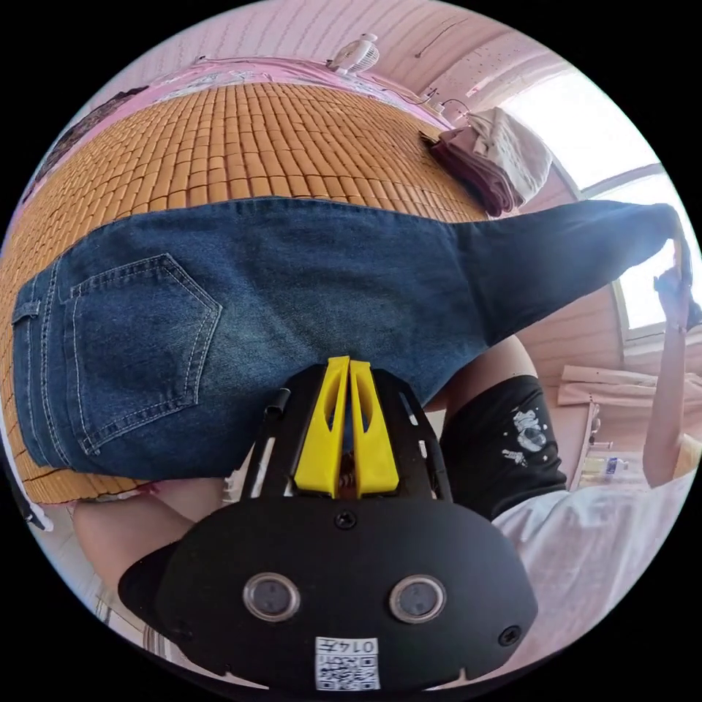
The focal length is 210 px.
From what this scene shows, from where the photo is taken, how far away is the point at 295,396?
0.299 ft

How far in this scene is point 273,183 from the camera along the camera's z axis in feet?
0.606

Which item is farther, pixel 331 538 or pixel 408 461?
pixel 408 461

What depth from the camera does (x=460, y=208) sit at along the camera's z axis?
1.148 feet

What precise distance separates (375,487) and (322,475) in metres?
0.018

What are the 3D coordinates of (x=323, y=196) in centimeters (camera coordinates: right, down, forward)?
(-3.9, -20.3, 21.2)

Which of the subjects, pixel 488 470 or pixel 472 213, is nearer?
pixel 488 470

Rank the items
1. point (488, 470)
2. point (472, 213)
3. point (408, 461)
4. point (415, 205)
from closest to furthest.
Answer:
point (408, 461), point (488, 470), point (415, 205), point (472, 213)

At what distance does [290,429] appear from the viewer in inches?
2.99

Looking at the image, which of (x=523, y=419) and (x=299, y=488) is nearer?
(x=299, y=488)

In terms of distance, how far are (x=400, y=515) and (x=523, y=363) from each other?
1.276 feet

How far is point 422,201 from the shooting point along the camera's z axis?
0.291 meters

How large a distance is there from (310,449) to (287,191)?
26.9cm

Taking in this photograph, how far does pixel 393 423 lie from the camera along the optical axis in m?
0.082

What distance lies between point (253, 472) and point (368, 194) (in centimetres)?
33.3

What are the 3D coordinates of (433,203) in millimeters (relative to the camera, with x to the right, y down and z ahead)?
(149, -288, 306)

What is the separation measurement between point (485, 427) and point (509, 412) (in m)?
0.043

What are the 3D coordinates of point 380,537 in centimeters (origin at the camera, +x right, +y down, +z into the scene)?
(0.7, 4.6, 4.1)

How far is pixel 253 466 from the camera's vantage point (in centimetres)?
6.2

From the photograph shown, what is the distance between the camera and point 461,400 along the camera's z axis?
0.327 meters

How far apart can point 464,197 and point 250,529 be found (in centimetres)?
63.4

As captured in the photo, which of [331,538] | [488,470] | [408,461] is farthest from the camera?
[488,470]

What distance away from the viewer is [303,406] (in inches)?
3.41
